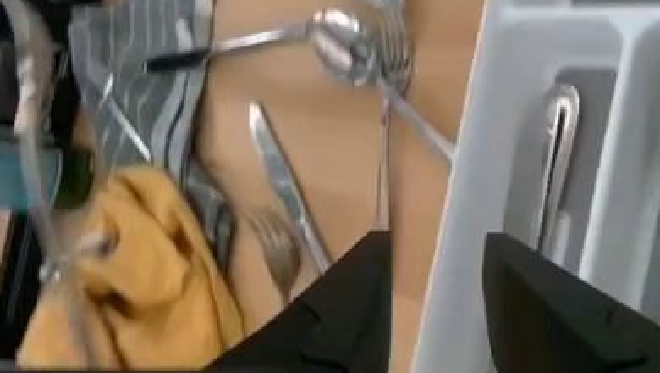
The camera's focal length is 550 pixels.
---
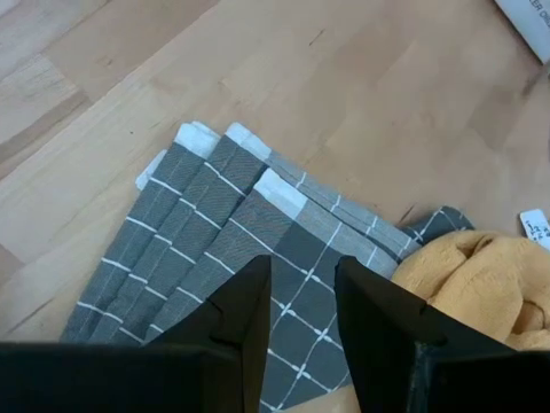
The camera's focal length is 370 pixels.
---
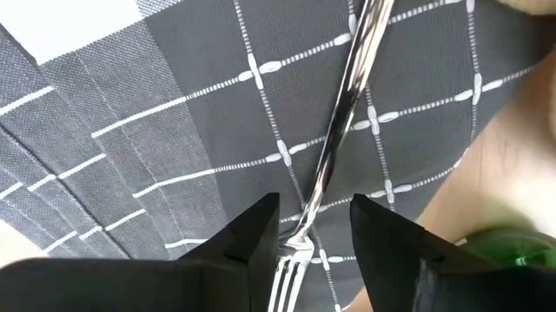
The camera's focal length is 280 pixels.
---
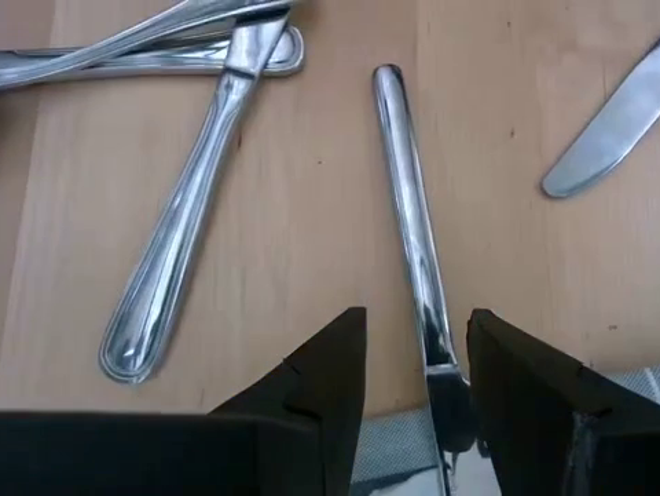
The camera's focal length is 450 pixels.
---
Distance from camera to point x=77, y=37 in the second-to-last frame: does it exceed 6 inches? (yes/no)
no
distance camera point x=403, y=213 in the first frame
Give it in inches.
Roughly 12.4 inches from the viewpoint.
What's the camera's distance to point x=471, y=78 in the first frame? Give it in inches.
The camera is 9.2 inches from point x=471, y=78 in the first frame.
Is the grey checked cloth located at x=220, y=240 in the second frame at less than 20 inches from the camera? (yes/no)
yes
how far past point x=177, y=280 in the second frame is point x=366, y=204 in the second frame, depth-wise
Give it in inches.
Just about 2.7 inches.
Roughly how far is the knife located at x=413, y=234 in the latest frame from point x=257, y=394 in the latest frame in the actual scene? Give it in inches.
It comes to 4.0 inches.
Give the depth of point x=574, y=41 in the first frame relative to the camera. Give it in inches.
Maybe 8.8 inches.
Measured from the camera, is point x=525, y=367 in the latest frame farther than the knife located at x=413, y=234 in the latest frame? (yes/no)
no
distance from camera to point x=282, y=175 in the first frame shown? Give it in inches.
Estimated at 15.3 inches.
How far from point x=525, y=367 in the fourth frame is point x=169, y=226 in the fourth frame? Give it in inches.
Around 5.0 inches, point to point.
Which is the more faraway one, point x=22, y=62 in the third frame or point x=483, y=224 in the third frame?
Point x=483, y=224 in the third frame lies farther out.
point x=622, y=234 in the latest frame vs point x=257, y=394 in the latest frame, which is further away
It would be point x=622, y=234 in the latest frame.
